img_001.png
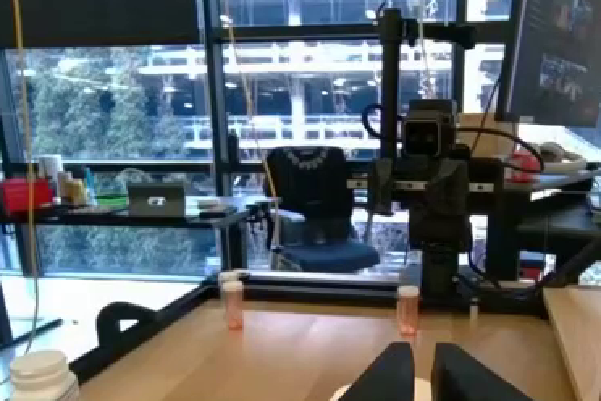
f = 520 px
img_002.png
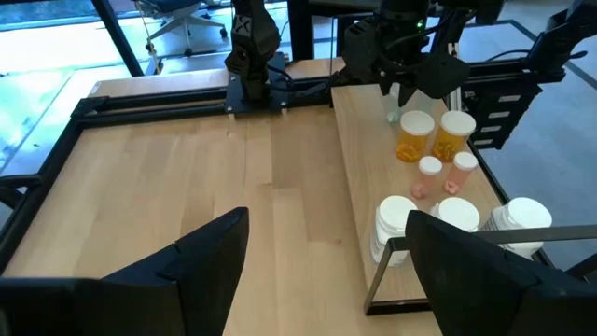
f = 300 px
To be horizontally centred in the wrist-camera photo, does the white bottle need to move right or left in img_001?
Right

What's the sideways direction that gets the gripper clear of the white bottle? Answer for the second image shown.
Left

